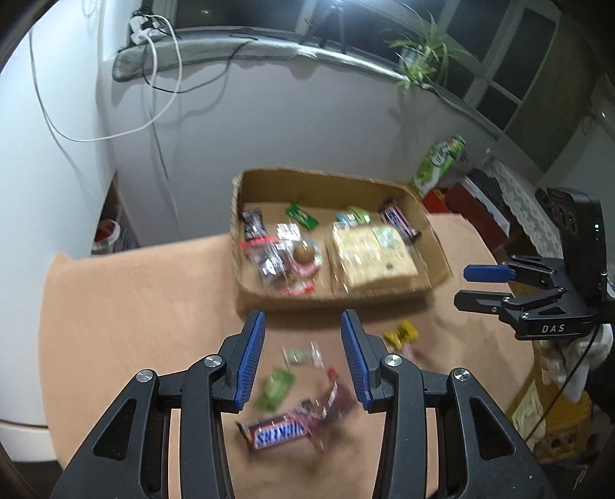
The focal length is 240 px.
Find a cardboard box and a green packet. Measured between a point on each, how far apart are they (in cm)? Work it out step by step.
Cardboard box: pixel (325, 194), depth: about 32.3 cm
Green packet: pixel (293, 210), depth: about 31.7 cm
Offset across the image: about 5.1 cm
Depth offset = 32.3 - 31.7 = 0.6 cm
Distance = sqrt(offset across the image^2 + depth offset^2) = sqrt(5.1^2 + 0.6^2) = 5.1 cm
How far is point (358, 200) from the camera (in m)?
0.339
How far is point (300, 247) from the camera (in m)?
0.268
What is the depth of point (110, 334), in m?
0.175
